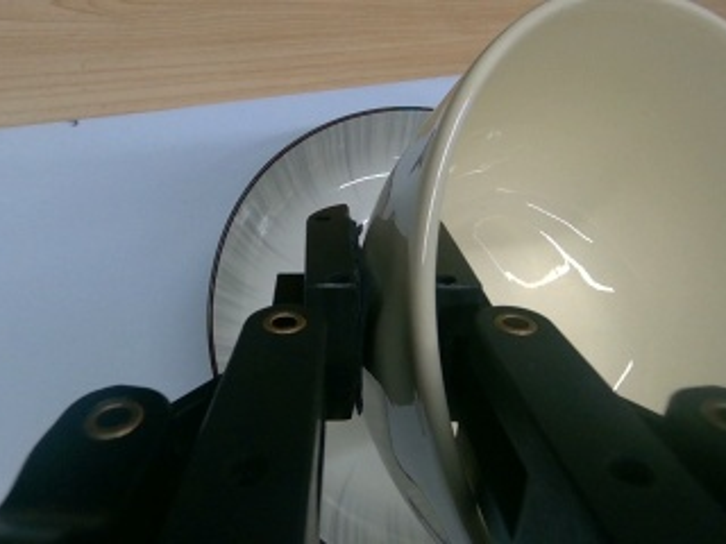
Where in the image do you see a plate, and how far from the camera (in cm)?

(286, 261), 19.6 cm

